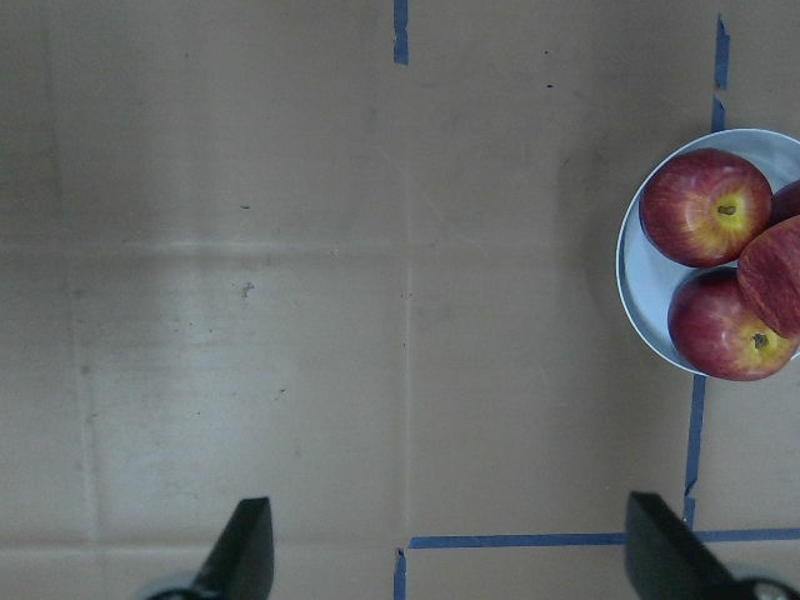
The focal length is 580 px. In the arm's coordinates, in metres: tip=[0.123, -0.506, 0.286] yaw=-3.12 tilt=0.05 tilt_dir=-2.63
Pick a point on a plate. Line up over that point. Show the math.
Plate: pixel (634, 293)
Going straight down, the gripper lands at: (406, 346)
Offset right in the image ~ 0.171 m
Offset up in the image ~ 0.038 m
Image right, in the arm's axes = (cos(yaw), sin(yaw)) = (cos(-3.12), sin(-3.12)) = (-1.000, -0.022)
Image up, in the arm's axes = (-sin(yaw), cos(yaw)) = (0.022, -1.000)
Move = offset right * image right + offset up * image up = 0.171 * (-1.000, -0.022) + 0.038 * (0.022, -1.000) = (-0.170, -0.042) m
New position = tip + move = (0.123, -0.506) + (-0.170, -0.042) = (-0.047, -0.548) m
Length of the move = sqrt((-0.170)**2 + (-0.042)**2) = 0.175 m
Already lined up (within 0.02 m)? 0.175 >= 0.02, so no
